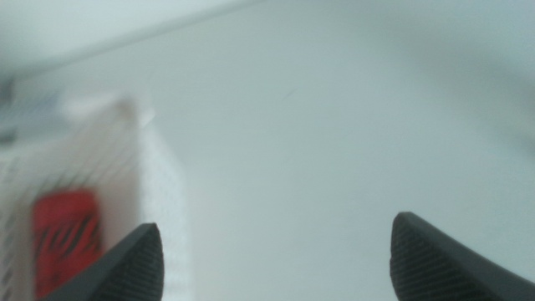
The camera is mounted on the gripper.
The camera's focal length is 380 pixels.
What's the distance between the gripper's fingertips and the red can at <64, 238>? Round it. approx. 29 centimeters
